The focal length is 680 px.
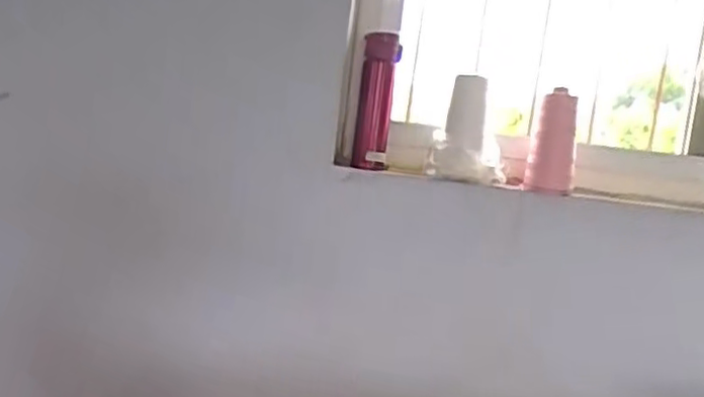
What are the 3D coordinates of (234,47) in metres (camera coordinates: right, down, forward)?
(-0.219, -0.281, 1.267)

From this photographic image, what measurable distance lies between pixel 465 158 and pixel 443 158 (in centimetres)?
3.4

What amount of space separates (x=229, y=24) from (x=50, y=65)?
56.2 cm

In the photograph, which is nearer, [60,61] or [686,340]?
[686,340]

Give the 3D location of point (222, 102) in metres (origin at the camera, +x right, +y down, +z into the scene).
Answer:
(-0.254, -0.187, 1.331)

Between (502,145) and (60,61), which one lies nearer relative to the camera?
(502,145)

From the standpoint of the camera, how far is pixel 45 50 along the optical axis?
1.559 metres

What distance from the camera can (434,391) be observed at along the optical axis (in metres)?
1.203

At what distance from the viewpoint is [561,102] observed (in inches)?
41.71

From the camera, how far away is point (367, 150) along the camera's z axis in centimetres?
104.9

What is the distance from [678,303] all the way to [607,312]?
0.393 feet

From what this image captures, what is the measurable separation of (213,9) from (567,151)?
0.674 m

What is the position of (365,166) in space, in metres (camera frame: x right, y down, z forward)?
(0.021, -0.050, 1.063)

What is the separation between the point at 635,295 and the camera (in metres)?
1.206

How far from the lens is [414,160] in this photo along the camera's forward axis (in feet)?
3.582

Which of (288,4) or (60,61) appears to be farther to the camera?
(60,61)

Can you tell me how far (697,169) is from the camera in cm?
118.4

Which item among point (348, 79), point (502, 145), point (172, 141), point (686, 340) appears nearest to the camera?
point (348, 79)

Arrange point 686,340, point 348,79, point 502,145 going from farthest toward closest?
point 686,340, point 502,145, point 348,79

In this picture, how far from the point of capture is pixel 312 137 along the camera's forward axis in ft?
3.770

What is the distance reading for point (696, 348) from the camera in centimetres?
125.2

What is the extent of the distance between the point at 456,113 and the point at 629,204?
12.53 inches

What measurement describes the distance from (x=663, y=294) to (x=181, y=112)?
3.266ft
